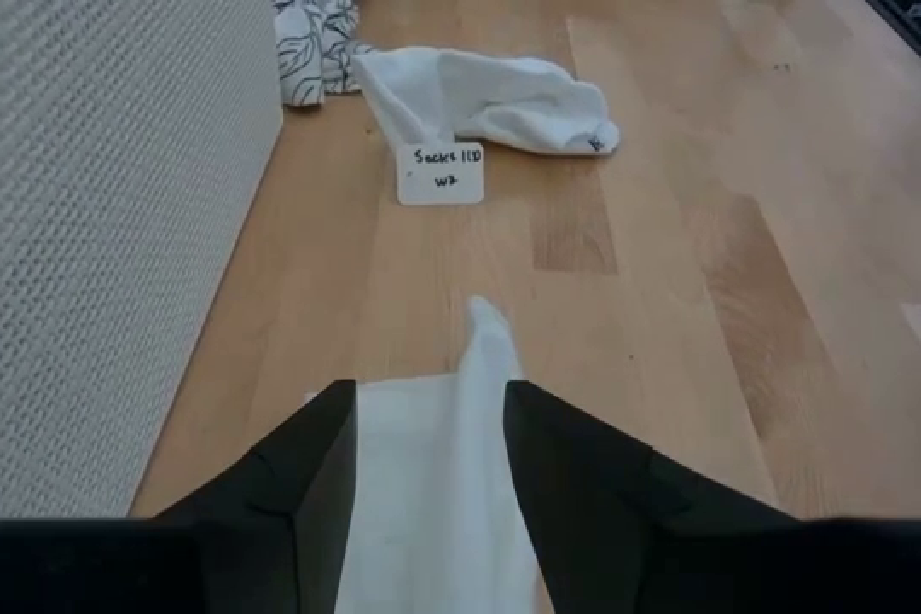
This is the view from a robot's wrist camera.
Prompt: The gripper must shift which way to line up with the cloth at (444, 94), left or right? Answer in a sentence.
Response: Relative to the end effector, the cloth at (444, 94) falls on the right.

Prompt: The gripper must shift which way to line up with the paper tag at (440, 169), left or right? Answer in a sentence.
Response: Relative to the end effector, the paper tag at (440, 169) falls on the right.

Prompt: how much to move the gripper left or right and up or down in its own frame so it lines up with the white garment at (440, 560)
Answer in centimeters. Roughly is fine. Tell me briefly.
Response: It's 1 cm right and 9 cm down.

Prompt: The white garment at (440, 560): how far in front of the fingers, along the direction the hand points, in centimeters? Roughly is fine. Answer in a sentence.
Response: The along-axis distance from the fingertips to the white garment at (440, 560) works out to 5 cm.

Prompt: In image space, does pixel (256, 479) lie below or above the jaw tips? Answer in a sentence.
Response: In the photo, pixel (256, 479) is below the jaw tips.

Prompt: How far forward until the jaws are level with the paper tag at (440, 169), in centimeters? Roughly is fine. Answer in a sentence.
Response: Along where the gripper points, the separation between its tips and the paper tag at (440, 169) is 23 cm.

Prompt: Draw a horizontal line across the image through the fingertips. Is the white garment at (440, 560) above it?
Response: No.

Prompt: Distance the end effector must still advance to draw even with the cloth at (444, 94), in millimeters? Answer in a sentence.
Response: Projected onto the approach axis, the distance from the fingertips to the cloth at (444, 94) comes to 250 mm.

